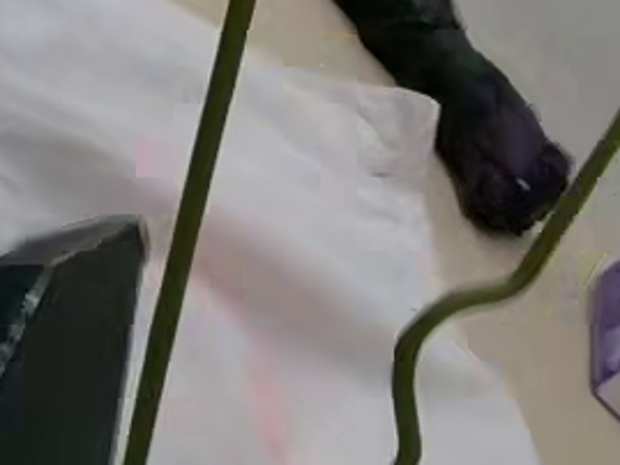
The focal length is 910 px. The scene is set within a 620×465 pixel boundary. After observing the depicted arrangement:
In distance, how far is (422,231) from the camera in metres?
0.482

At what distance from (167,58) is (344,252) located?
116 mm

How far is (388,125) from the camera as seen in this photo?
19.68 inches

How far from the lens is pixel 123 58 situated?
380 mm

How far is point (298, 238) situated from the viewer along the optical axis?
384 mm

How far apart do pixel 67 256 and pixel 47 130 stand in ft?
0.818

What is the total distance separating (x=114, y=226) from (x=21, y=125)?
22.6cm

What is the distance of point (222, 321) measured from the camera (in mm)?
316

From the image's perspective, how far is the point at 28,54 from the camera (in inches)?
13.33

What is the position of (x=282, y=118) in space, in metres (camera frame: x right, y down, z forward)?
(-0.013, -0.056, 0.449)

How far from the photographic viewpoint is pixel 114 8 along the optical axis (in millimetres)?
399

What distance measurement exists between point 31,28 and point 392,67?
0.282 m

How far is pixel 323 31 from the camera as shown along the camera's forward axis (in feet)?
1.865

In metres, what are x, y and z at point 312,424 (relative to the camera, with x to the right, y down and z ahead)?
(0.001, 0.065, 0.314)

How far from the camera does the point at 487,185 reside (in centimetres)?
52.4

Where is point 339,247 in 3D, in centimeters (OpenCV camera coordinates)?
(1.4, 0.6, 40.7)
